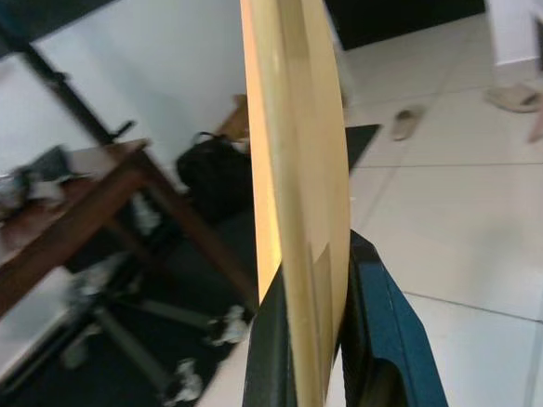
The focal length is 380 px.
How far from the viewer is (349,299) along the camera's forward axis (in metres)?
0.076

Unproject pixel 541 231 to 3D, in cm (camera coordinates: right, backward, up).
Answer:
(63.5, -86.5, -6.7)

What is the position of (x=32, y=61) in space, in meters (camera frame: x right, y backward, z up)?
(-0.788, -1.245, 0.468)

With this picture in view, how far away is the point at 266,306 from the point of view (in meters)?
0.075

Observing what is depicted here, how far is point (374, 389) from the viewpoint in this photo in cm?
6.9

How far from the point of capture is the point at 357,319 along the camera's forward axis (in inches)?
2.80

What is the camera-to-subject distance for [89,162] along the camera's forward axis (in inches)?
32.95

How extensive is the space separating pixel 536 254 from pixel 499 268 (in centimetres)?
8.4

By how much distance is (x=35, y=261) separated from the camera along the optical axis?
63.4cm

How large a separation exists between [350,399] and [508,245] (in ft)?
3.198

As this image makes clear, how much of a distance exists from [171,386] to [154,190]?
19.27 inches

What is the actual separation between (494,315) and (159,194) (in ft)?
2.459

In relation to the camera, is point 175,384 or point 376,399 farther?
point 175,384

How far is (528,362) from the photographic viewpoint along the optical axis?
0.698 metres

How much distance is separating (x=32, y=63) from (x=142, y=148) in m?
0.796

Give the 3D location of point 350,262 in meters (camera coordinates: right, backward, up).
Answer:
(0.017, -0.081, -0.013)

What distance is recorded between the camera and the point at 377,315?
70mm

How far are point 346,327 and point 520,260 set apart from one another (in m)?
0.950

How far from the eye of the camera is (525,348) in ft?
2.351

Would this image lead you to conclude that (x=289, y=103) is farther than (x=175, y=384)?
No

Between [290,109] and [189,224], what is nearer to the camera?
[290,109]
